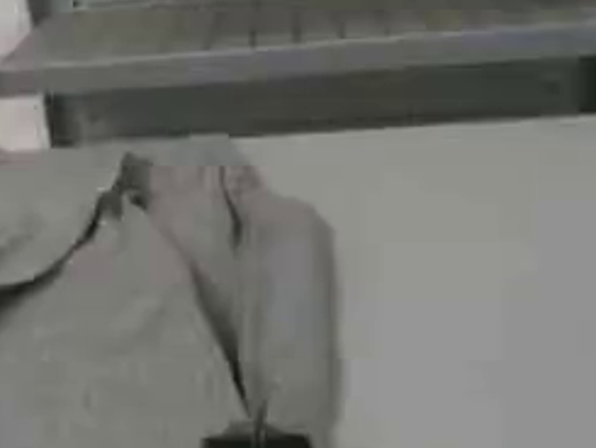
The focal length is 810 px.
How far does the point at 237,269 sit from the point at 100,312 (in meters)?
0.062

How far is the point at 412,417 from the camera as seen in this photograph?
253 mm

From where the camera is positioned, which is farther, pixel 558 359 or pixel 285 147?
pixel 285 147

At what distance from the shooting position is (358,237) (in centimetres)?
37.3

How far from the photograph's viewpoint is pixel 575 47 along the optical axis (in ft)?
3.304

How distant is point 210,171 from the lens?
0.424m

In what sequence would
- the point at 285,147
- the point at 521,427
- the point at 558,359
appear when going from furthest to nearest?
1. the point at 285,147
2. the point at 558,359
3. the point at 521,427

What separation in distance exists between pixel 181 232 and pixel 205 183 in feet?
0.144

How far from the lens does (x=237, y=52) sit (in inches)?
39.49

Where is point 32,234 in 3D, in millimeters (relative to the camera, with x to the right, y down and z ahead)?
(-129, 5, 384)

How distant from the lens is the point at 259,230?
364mm

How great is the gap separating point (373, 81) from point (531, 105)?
271mm

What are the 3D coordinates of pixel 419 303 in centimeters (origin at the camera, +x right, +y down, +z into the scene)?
(4.7, 3.1, 31.7)

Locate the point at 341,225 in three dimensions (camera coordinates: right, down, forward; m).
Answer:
(0.020, 0.001, 0.385)

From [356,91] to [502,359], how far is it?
3.688ft

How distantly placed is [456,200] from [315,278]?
110 mm

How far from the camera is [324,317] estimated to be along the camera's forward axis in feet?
1.007

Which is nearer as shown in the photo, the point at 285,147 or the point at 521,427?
the point at 521,427

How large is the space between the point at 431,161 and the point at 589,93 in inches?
40.15

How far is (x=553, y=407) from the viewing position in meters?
0.254

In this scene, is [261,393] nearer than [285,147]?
Yes

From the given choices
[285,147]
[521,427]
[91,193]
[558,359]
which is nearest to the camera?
[521,427]

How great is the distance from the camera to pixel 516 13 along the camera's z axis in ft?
3.498
